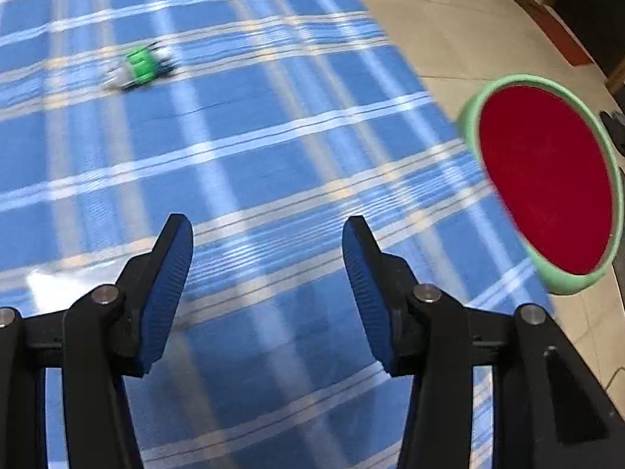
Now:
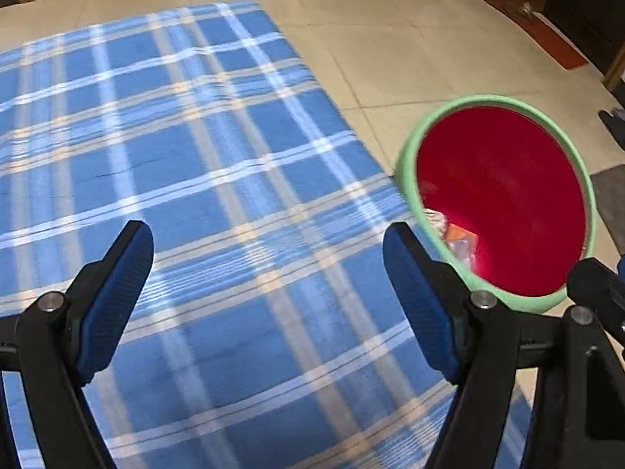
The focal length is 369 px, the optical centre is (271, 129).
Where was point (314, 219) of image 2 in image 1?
[405, 180]
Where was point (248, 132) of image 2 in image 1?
[329, 81]
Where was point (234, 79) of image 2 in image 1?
[306, 24]
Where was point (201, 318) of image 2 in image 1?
[297, 287]
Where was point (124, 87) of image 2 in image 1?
[182, 20]
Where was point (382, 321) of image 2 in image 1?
[471, 288]
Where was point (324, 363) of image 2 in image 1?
hidden
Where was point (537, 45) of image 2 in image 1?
[546, 38]
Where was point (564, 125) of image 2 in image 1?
hidden
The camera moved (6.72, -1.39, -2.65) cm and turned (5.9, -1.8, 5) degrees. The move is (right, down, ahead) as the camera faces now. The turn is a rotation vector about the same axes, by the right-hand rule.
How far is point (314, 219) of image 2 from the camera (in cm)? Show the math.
Same point in image 1: (405, 180)
Lens distortion: too large to triangulate
Depth ≈ 24.4 cm
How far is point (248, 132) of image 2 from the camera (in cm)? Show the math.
Same point in image 1: (329, 81)
Lens distortion: small
With the camera's turn undone = (329, 81) rotated by (-5.9, 1.8, -5) degrees = (338, 114)
Parallax in x = 338 - 248 = 90 px
Pixels from centre = 338 - 271 = 67 px
Depth = (focal length · move right - pixels from centre · move ahead) / parallax = (369 · 6.72 - 67 · (-2.65)) / 90 = (2479.68 - (-177.55)) / 90 = 2657.23 / 90 = 29.5 cm
